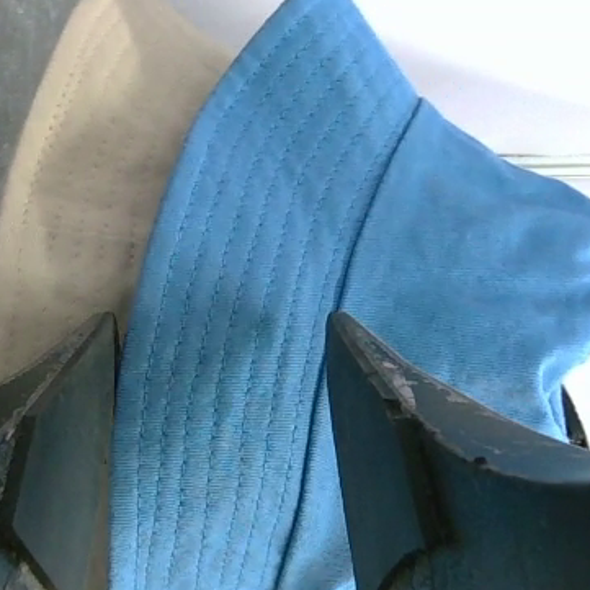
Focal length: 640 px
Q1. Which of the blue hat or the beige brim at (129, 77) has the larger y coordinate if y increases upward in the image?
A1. the beige brim

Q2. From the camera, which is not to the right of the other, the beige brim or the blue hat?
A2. the beige brim

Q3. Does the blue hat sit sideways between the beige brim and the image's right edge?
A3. yes

